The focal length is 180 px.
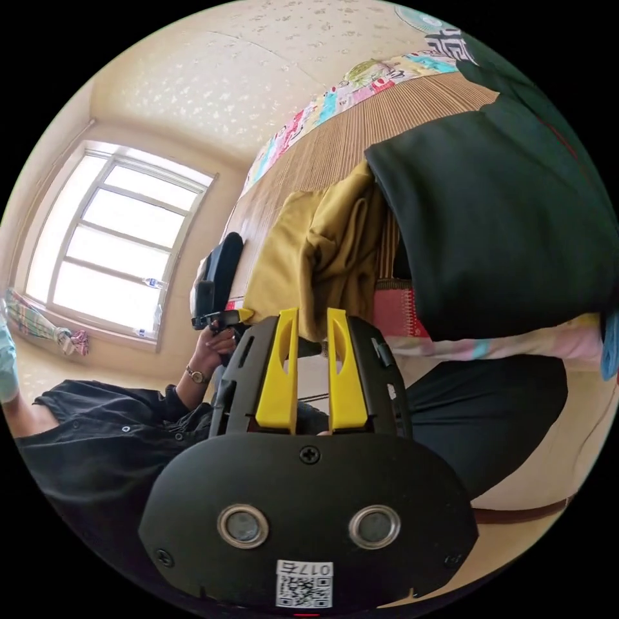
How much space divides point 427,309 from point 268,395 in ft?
0.496

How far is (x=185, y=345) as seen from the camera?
66.27 inches

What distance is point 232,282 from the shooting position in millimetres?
831

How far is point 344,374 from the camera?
0.076m

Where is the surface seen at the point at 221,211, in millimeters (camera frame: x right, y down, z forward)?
(-1018, -1192, 1724)

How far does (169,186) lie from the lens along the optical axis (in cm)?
146.6

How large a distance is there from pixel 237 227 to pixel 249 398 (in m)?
1.257

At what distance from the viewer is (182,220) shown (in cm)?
164.3

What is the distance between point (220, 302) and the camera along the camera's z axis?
0.810m

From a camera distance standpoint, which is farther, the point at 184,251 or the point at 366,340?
the point at 184,251

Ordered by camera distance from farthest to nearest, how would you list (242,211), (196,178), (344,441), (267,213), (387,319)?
(196,178)
(242,211)
(267,213)
(387,319)
(344,441)

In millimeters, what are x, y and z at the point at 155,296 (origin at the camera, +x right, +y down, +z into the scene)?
(-1670, -209, 1525)

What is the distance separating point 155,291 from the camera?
4.977ft

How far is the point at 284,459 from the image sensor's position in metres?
0.042

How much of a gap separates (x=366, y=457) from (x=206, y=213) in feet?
7.615

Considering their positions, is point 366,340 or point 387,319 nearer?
point 366,340

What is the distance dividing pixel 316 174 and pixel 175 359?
210.3 cm
